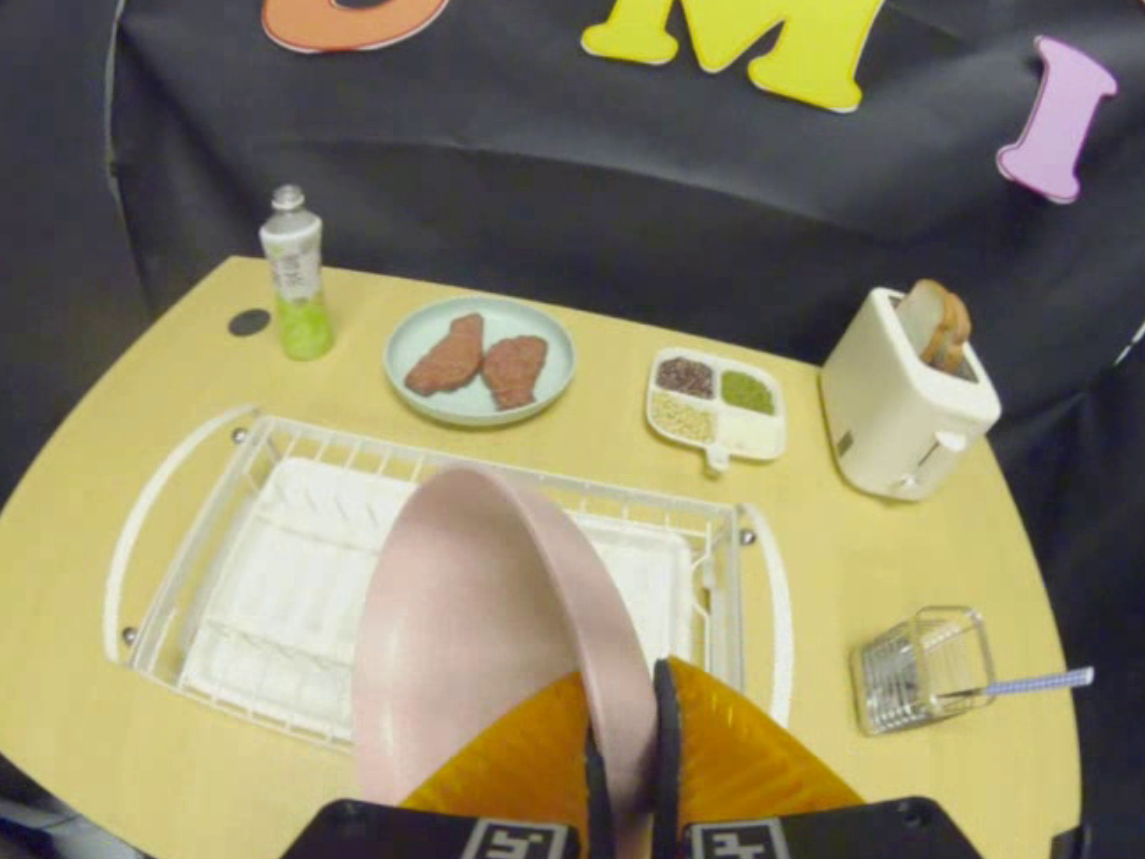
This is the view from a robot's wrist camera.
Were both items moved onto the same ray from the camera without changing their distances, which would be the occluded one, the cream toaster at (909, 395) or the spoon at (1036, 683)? The cream toaster
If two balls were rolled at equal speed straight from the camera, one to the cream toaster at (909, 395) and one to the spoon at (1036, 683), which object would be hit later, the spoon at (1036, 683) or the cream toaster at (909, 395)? The cream toaster
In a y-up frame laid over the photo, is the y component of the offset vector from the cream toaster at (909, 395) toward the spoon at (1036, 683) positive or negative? Negative
